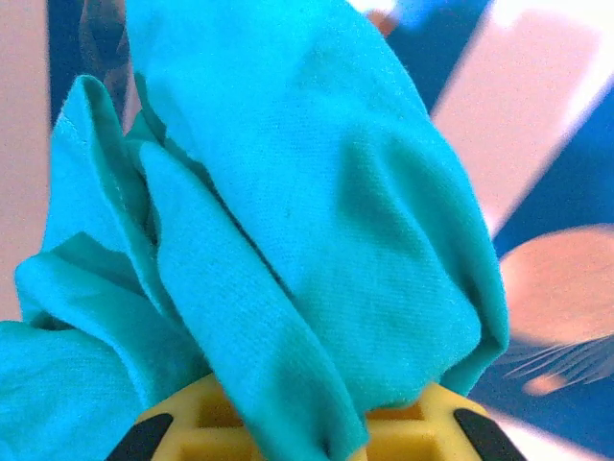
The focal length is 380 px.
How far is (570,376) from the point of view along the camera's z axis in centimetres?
49.3

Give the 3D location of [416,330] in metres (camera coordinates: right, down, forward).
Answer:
(0.019, 0.018, 0.066)

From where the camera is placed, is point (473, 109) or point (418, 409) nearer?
point (418, 409)

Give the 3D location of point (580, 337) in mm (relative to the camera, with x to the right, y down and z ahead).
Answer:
(338, 133, 462)

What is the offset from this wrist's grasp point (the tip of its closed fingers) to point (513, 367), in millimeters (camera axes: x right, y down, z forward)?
(277, 150, 411)

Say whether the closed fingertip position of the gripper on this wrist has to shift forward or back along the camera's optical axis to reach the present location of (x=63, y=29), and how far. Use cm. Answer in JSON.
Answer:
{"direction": "forward", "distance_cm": 16.5}

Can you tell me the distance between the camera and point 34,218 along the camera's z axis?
0.308m

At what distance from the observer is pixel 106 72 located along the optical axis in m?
0.318

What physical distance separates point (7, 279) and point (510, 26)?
0.480 meters

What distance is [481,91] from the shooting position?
354 mm

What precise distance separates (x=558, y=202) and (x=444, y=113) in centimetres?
15.4

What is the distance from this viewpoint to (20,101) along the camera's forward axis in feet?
0.834

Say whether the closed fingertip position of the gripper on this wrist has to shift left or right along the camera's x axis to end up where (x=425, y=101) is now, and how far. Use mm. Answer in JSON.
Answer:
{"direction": "right", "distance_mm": 113}

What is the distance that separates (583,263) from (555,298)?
5.3cm

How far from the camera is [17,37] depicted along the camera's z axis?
234 mm

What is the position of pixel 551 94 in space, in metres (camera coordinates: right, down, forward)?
(0.224, -0.125, 0.344)

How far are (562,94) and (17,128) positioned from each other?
447 millimetres

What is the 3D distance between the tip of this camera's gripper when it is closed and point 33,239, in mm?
324

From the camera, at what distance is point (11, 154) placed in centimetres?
26.6

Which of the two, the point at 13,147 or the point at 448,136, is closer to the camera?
the point at 13,147

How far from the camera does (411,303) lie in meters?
0.066

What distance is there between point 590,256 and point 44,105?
21.05 inches

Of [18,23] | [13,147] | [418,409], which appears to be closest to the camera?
[418,409]

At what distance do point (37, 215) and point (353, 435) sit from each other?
345 mm

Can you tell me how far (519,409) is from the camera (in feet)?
1.766

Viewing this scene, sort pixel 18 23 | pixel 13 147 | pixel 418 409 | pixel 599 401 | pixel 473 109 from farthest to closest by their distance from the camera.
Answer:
pixel 599 401 > pixel 473 109 > pixel 13 147 > pixel 18 23 > pixel 418 409

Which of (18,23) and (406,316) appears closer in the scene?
(406,316)
